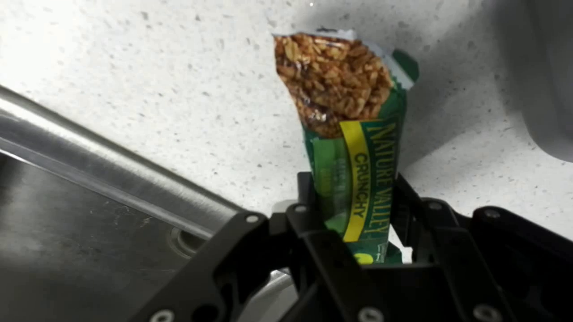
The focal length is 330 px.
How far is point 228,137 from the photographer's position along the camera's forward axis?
180 millimetres

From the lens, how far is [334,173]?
139 millimetres

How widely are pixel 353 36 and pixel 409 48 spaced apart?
4.5cm

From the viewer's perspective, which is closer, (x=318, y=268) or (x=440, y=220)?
(x=318, y=268)

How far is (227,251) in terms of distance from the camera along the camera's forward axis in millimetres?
101

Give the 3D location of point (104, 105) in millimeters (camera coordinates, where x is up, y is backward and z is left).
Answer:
(26, -165, 93)

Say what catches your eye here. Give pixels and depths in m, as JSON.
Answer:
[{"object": "counter", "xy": [232, 111], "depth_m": 0.169}, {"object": "Nature Valley Crunchy bar", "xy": [353, 148], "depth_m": 0.133}]

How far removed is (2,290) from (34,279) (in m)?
0.074

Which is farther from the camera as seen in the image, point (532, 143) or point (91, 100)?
point (532, 143)

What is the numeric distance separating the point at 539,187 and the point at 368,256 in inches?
5.47

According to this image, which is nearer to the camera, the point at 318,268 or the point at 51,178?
the point at 318,268

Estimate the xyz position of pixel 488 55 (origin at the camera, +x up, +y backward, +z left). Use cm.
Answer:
(4.7, -15.2, -9.2)

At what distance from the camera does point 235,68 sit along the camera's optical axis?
0.501 feet

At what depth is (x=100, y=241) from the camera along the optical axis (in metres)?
0.457

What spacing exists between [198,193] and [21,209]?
0.343 m

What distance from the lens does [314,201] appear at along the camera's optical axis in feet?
0.457

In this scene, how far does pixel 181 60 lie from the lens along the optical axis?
5.88 inches

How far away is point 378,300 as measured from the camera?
72 millimetres
